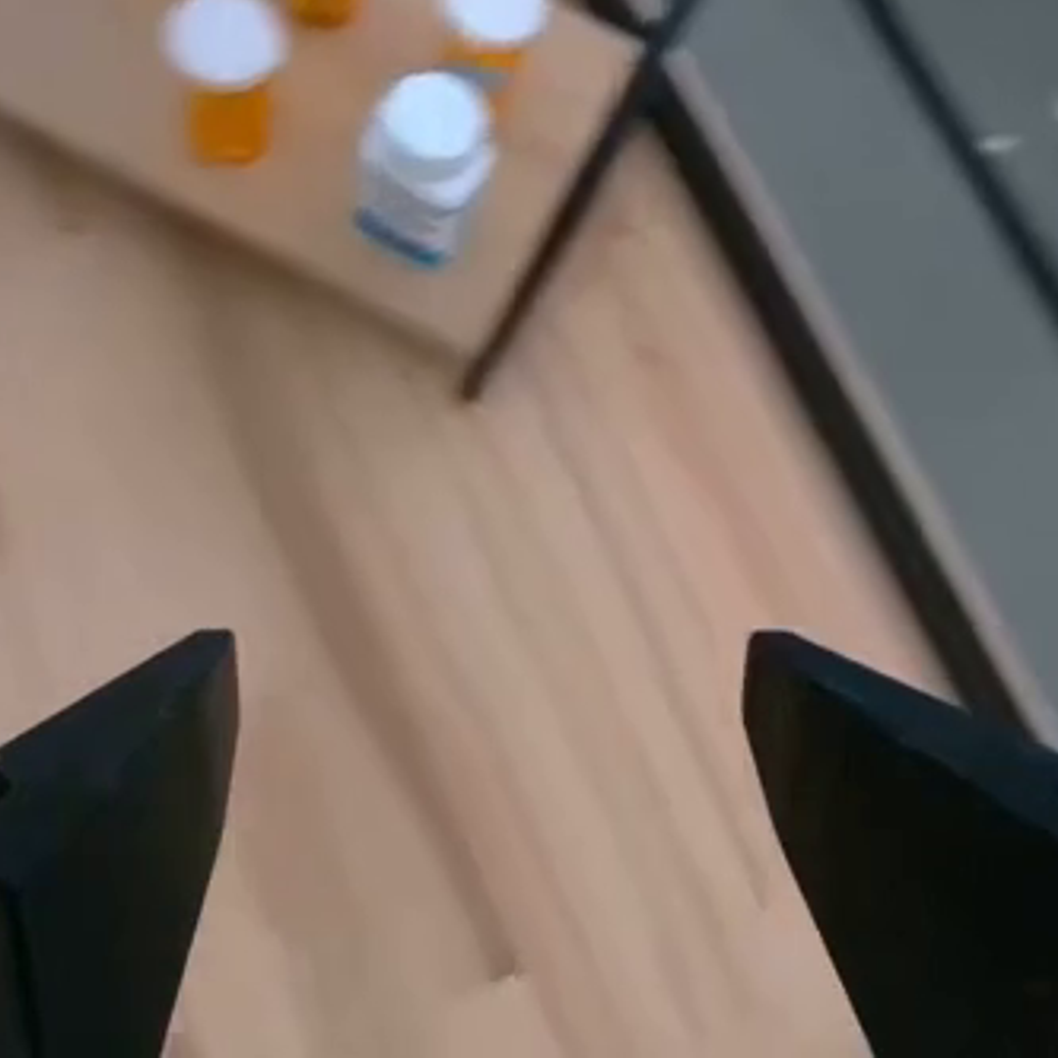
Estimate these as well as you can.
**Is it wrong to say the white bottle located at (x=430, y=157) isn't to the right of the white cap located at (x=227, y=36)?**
yes

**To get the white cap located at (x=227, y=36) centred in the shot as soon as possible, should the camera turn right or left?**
left

